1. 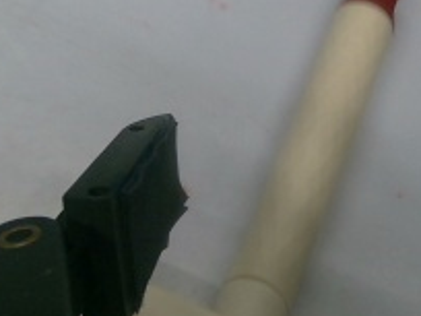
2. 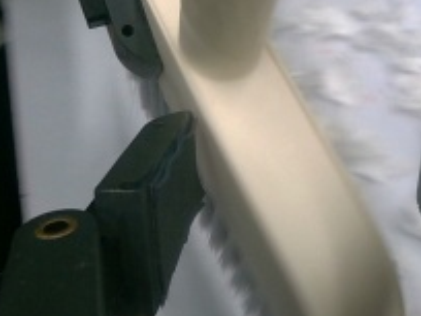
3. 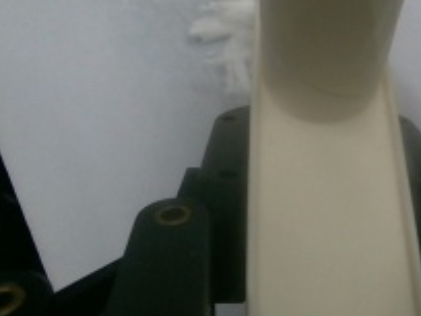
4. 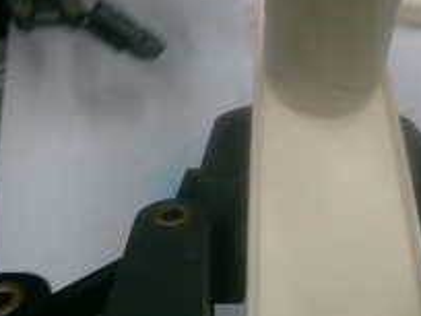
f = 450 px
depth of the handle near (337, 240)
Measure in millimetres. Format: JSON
{"estimate_mm": 74}
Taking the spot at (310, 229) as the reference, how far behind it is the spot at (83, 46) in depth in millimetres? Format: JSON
{"estimate_mm": 220}
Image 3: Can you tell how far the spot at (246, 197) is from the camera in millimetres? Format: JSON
{"estimate_mm": 82}
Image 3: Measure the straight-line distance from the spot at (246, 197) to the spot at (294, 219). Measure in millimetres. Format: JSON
{"estimate_mm": 10}
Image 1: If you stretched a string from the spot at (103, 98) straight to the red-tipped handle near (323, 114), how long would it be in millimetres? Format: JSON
{"estimate_mm": 80}
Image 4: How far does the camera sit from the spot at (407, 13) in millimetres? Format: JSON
{"estimate_mm": 286}
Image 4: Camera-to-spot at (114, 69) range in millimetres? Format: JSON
{"estimate_mm": 280}
